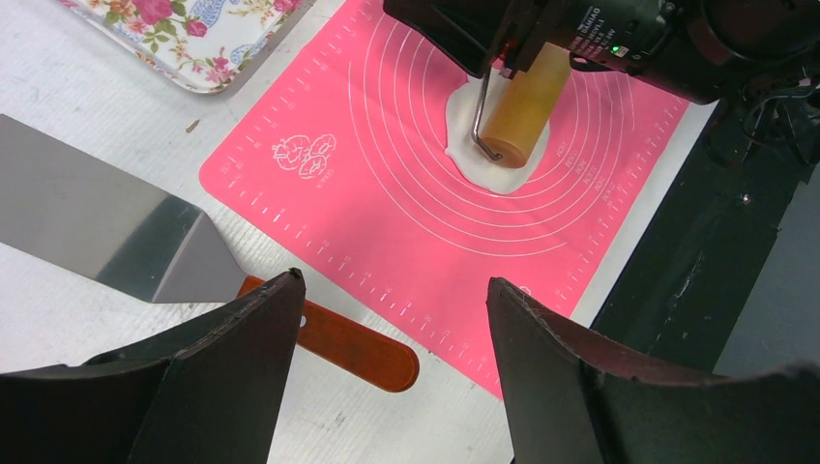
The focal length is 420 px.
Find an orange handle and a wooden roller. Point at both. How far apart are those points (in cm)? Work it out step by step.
Orange handle: at (380, 360), depth ≈ 22.2 cm
Wooden roller: at (513, 128), depth ≈ 31.4 cm
Offset across the image ≈ 17.5 cm
Depth offset = 31.4 - 22.2 = 9.2 cm
Straight-line distance = √(offset across the image² + depth offset²) = √(17.5² + 9.2²) = 19.8 cm
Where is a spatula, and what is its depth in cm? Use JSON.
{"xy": [89, 217], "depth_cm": 26.9}
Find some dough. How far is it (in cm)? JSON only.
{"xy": [499, 179], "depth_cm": 34.4}
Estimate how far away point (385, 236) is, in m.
0.32
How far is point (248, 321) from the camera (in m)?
0.10
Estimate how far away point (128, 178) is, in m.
0.28
